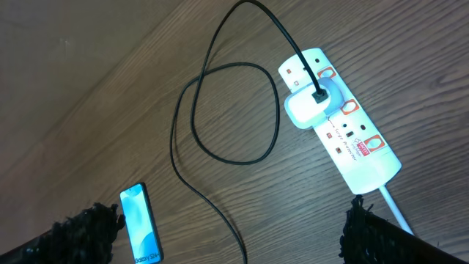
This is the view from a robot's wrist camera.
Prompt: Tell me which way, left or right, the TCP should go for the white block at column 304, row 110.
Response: Right.

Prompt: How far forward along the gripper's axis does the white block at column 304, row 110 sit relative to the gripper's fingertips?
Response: 211mm.

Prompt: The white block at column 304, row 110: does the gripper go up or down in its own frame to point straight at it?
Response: Down.

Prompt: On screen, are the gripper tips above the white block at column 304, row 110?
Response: No.

